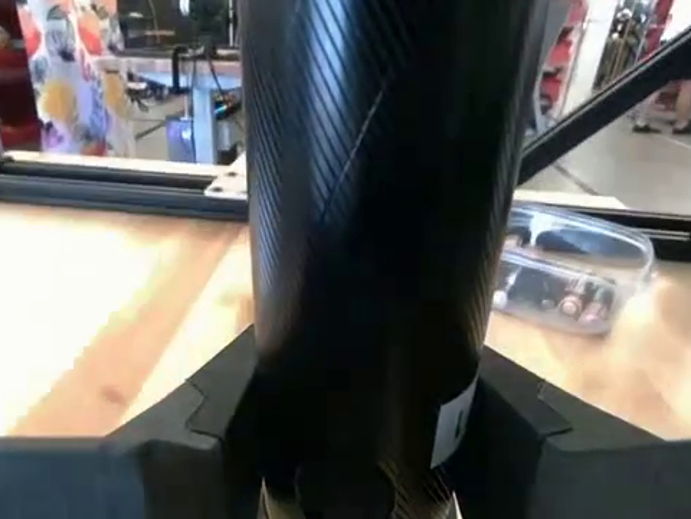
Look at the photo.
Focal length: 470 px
Depth to the dark ribbed tube @ (390, 216), please. [cm]
5.9 cm

How far from the point at (557, 232) is the dark ribbed tube @ (390, 216) (cm)?
33.1 cm

Quick one: depth of the point at (455, 376) (cm)?
7.2 cm

